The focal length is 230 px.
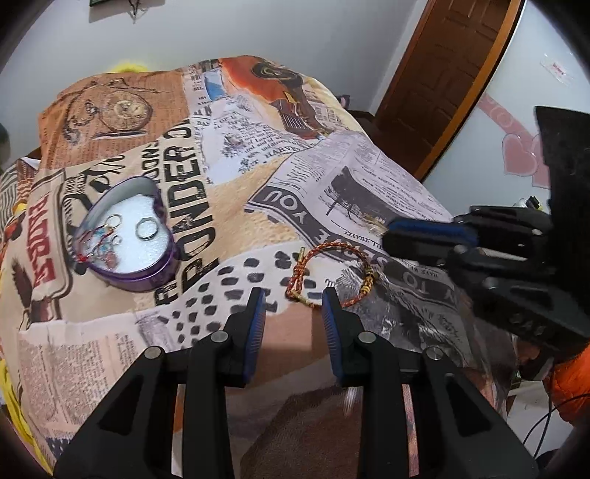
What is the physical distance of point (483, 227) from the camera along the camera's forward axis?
107 millimetres

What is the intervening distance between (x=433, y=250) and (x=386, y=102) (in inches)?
87.15

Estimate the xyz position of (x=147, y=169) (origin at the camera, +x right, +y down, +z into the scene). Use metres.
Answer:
(-0.171, -0.078, 0.212)

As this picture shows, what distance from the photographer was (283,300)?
0.143 m

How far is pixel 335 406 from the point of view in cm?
9.9

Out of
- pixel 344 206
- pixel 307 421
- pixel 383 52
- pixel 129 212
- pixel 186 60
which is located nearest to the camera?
pixel 307 421

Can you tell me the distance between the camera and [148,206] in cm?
17.1

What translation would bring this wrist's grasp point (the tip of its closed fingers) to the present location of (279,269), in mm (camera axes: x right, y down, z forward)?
(-11, -12, 25)

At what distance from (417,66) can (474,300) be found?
2.155 metres

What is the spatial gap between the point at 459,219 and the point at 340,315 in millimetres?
106

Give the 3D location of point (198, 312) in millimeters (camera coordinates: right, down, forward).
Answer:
(-64, 50, 134)

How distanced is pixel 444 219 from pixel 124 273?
0.381 metres

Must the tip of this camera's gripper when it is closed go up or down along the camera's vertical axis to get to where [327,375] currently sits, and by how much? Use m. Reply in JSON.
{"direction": "down", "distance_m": 0.045}

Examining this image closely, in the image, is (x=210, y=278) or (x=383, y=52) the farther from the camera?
(x=383, y=52)

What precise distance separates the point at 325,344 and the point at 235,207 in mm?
139

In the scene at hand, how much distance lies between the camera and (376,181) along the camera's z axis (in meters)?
0.298

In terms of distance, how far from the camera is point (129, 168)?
19.8 centimetres

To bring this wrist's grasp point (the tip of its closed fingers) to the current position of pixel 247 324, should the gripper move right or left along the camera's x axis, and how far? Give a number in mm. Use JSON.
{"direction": "left", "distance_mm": 20}

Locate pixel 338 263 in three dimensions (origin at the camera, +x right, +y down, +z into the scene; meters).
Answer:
(0.033, 0.020, 0.172)

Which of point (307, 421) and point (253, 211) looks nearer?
point (307, 421)

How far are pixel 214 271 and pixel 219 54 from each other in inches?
54.67

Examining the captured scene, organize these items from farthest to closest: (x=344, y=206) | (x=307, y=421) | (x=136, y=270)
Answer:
(x=344, y=206) → (x=136, y=270) → (x=307, y=421)

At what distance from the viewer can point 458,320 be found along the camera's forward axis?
0.445ft

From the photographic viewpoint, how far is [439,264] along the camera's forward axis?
0.339 feet

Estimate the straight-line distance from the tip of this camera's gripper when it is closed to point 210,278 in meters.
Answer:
0.061

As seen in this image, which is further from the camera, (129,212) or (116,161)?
(116,161)

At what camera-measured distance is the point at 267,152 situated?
0.246m
